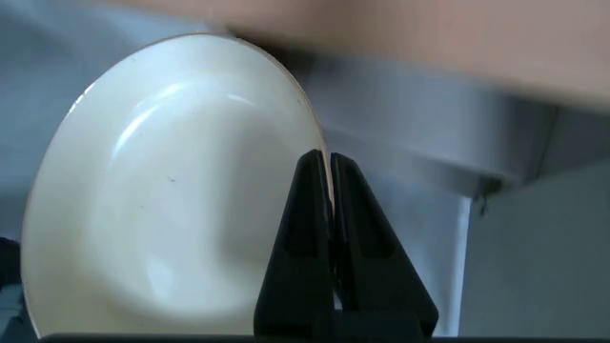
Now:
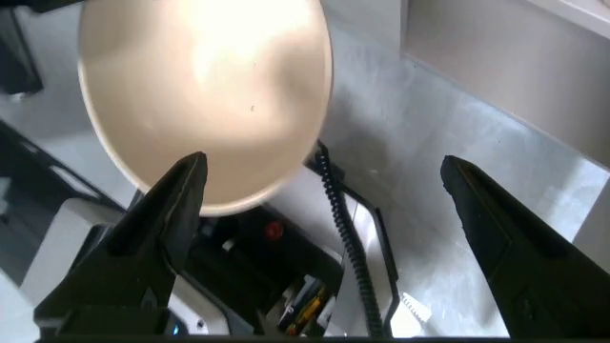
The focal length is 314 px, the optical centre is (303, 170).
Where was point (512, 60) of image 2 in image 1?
[380, 165]
